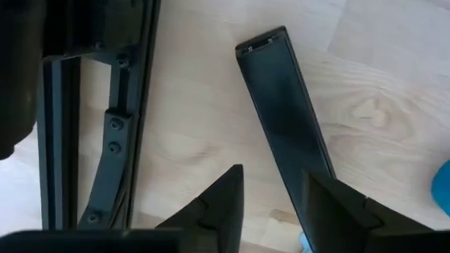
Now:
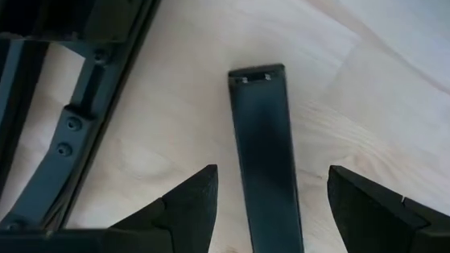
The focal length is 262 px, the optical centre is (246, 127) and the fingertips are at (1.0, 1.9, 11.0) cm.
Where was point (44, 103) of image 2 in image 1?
[90, 113]
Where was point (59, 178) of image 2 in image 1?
[117, 172]
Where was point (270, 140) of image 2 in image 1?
[286, 100]
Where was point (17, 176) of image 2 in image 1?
[84, 180]
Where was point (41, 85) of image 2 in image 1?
[83, 98]
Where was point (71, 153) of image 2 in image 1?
[120, 149]
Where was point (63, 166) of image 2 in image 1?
[117, 162]
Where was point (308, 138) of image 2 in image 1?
[324, 92]
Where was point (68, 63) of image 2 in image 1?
[99, 74]
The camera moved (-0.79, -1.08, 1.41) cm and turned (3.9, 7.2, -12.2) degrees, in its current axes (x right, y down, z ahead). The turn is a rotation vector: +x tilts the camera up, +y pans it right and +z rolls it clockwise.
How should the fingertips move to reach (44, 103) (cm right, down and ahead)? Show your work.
Same point in image 1: (90, 113)
Lens distortion: small
Corrected for the turn = (90, 113) rotated by (-3.9, -7.2, 12.2) degrees = (48, 91)
Shift in y = 91 - 103 = -12 px
Pixels from centre = 91 - 127 = -36 px
Depth = (focal length * move down - pixels from centre * move ahead) / shift = (262 * (-1.08) - (-36) * 1.41) / (-12) = (-282.96 - (-50.76)) / (-12) = -232.2 / (-12) = 19.3 cm
Right of the camera ~ -15.1 cm
Down from the camera ~ -1.8 cm
From the fingertips = (right, down, depth) - fingertips = (-15.1, -1.8, 19.3) - (1.0, 1.9, 11.0) = (-16.1, -3.7, 8.3) cm
Between the fingers? no
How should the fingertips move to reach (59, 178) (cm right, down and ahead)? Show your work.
Same point in image 1: (117, 172)
Lens distortion: small
Corrected for the turn = (117, 172) rotated by (-3.9, -7.2, 12.2) degrees = (62, 160)
Shift in y = 160 - 178 = -18 px
Pixels from centre = 160 - 127 = 33 px
Depth = (focal length * move down - pixels from centre * move ahead) / shift = (262 * (-1.08) - 33 * 1.41) / (-18) = (-282.96 - 46.53) / (-18) = -329.49 / (-18) = 18.3 cm
Right of the camera ~ -13.3 cm
Down from the camera ~ 3.6 cm
From the fingertips = (right, down, depth) - fingertips = (-13.3, 3.6, 18.3) - (1.0, 1.9, 11.0) = (-14.3, 1.7, 7.3) cm
Between the fingers? no
